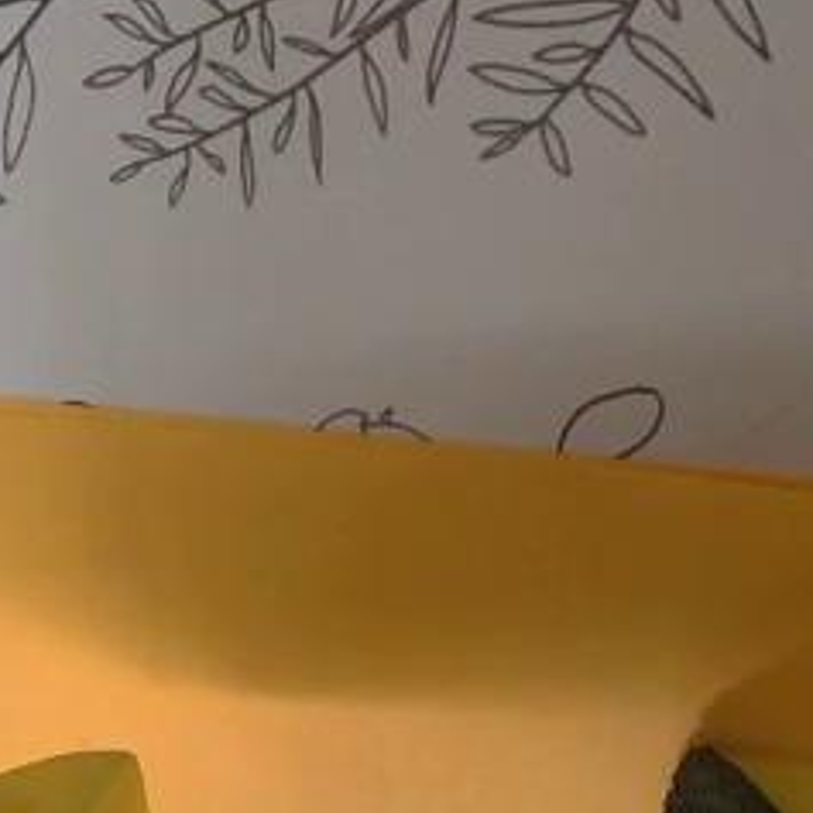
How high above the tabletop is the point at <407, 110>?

0.000 m.

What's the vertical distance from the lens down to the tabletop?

0.079 m.

